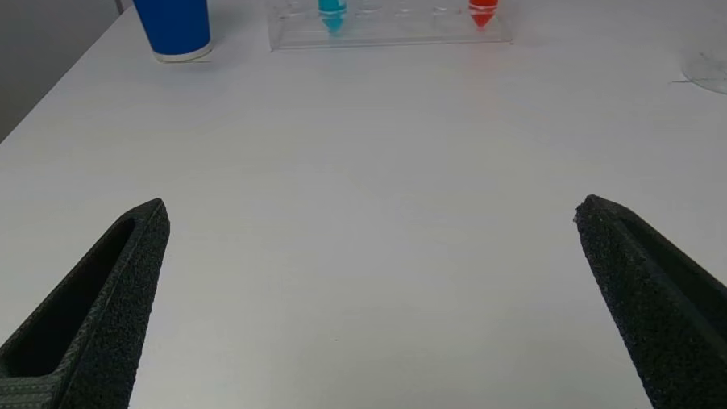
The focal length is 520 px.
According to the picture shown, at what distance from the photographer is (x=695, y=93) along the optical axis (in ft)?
1.389

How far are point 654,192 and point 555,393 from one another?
0.551 ft

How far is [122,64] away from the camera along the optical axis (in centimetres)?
49.7

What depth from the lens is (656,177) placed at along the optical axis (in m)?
0.341

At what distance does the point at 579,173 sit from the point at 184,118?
0.296 metres

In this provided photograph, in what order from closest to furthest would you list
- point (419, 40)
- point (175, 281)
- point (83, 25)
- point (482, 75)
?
1. point (175, 281)
2. point (482, 75)
3. point (419, 40)
4. point (83, 25)

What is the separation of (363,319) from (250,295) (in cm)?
6.2

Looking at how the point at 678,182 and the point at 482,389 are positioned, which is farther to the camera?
the point at 678,182

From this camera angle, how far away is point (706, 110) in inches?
15.87

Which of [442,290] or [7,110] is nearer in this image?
[442,290]

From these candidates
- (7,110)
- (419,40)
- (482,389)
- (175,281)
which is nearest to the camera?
(482,389)

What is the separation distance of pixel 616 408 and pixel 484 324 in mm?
65

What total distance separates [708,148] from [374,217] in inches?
9.39

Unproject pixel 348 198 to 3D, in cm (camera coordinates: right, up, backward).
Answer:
(-1.0, 0.4, -33.2)

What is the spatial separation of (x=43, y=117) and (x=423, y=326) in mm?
364

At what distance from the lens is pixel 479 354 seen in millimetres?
241

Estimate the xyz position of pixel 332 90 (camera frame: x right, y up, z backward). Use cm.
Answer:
(-2.7, 9.6, -44.4)

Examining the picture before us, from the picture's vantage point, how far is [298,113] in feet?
1.365

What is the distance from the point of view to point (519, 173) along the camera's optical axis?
34.8 cm

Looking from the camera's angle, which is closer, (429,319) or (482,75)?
(429,319)

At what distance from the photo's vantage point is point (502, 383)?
22.9 centimetres

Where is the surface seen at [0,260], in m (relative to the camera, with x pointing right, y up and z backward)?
(-0.215, -0.033, -0.294)

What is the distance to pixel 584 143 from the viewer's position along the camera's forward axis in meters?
0.373
